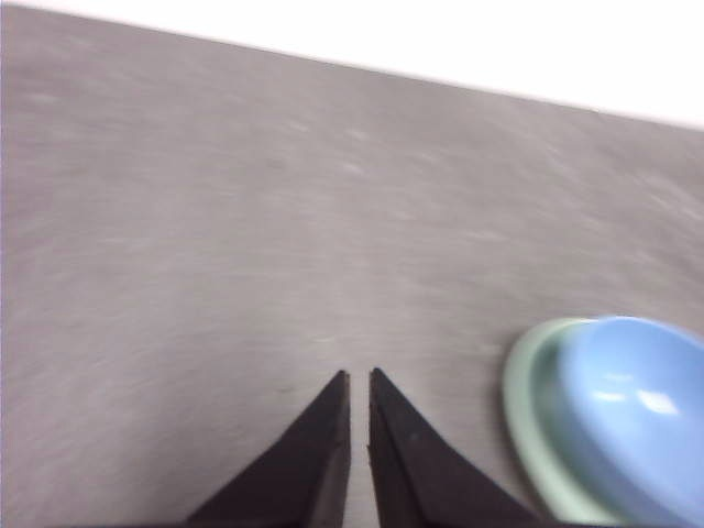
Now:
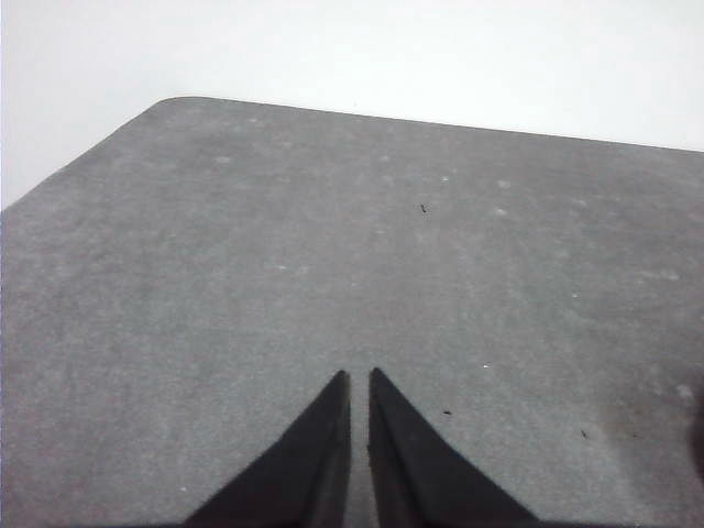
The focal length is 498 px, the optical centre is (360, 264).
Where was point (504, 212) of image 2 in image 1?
[354, 169]
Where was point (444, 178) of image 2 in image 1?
[298, 127]
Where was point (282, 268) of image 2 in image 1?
[117, 242]
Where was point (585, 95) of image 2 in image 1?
[442, 38]
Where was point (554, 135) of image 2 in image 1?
[412, 78]
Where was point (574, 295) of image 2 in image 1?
[412, 260]
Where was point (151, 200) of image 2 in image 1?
out of view
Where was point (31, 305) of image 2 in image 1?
out of view
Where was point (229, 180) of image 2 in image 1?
[52, 127]
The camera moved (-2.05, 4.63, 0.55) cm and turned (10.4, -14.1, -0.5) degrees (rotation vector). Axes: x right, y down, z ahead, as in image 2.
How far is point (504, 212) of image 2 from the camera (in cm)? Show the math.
Match in image 1: (354, 169)
Lens distortion: small
Corrected for the turn = (354, 169) rotated by (-10.4, 14.1, 0.5) degrees = (478, 260)
Shift in y = 260 − 212 = 48 px
Pixels from centre = 260 − 264 = -4 px
Depth = (focal length × move down − pixels from centre × move ahead) ÷ shift = (498 × 4.63 − (-4) × 0.55) ÷ 48 = (2305.74 − (-2.2)) ÷ 48 = 2307.94 ÷ 48 = 48.1 cm
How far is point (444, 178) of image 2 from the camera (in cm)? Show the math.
Match in image 1: (298, 127)
Lens distortion: small
Corrected for the turn = (298, 127) rotated by (-10.4, 14.1, 0.5) degrees = (422, 221)
Shift in y = 221 − 178 = 43 px
Pixels from centre = 221 − 264 = -43 px
Depth = (focal length × move down − pixels from centre × move ahead) ÷ shift = (498 × 4.63 − (-43) × 0.55) ÷ 43 = (2305.74 − (-23.65)) ÷ 43 = 2329.39 ÷ 43 = 54.2 cm
